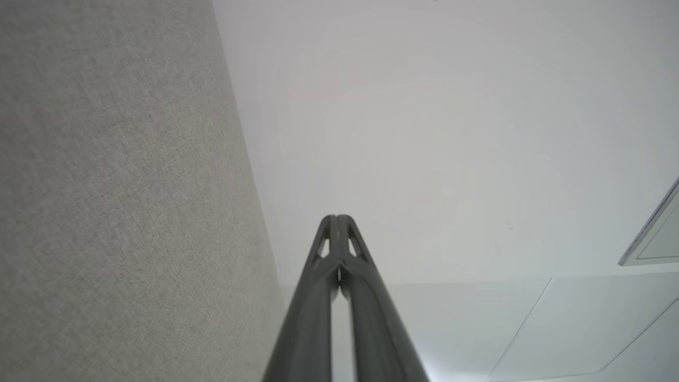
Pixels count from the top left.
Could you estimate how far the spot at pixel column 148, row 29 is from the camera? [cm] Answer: Approximately 18.2 centimetres.
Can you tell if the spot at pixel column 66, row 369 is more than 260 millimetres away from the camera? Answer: No.
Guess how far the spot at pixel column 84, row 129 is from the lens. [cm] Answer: Around 13.5 centimetres.
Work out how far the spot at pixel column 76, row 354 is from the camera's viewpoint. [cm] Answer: The spot at pixel column 76, row 354 sits about 12.4 centimetres away.
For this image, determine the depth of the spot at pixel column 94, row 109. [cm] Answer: Looks like 14.1 centimetres.
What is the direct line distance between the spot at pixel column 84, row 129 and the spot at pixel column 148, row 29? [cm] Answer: Looks like 9.6 centimetres.
